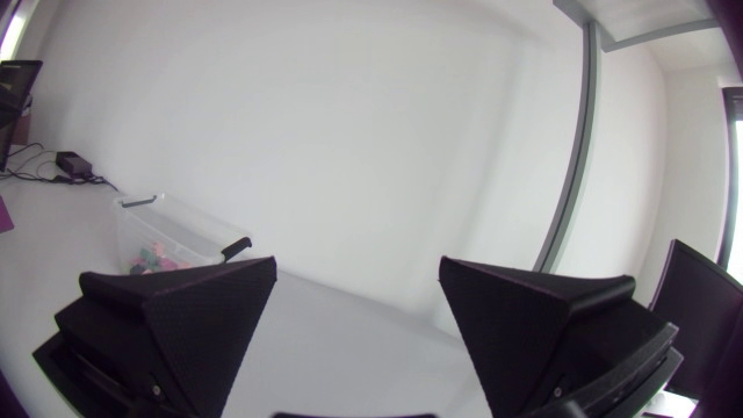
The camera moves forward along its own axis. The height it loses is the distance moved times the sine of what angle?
8 deg.
